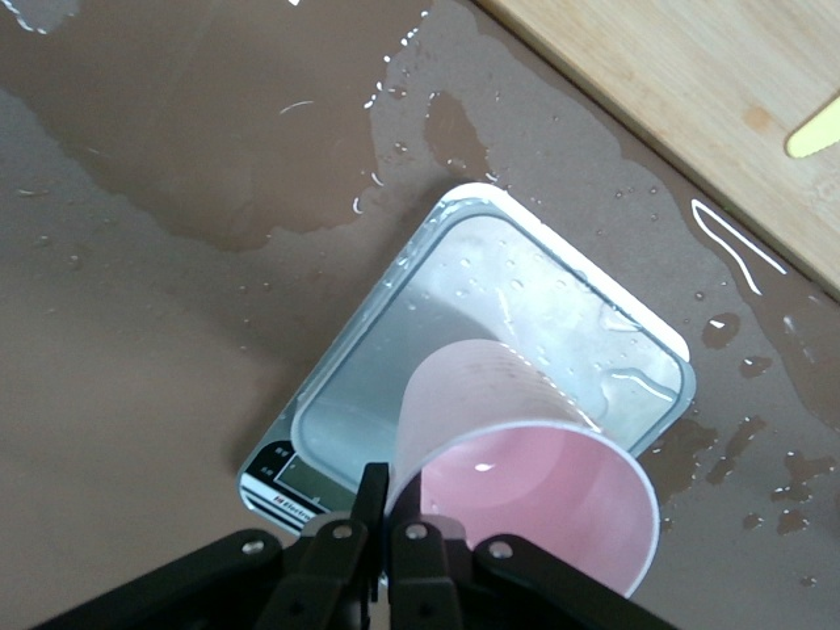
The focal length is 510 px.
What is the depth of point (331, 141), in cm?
22.8
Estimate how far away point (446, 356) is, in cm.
20.1
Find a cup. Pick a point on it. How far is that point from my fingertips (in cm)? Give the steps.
Where the fingertips would meet: pixel (392, 513), depth ≈ 16.4 cm
Cup: pixel (512, 460), depth ≈ 19.8 cm
Ahead = object depth - fingertip depth = 19.8 - 16.4 = 3.4 cm
Right of the fingertips ≈ 4.5 cm
Down from the fingertips ≈ -0.8 cm
Total distance = √(ahead² + right² + down²) = √(3.4² + 4.5² + (-0.8)²) = 5.7 cm
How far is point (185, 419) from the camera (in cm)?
26.9
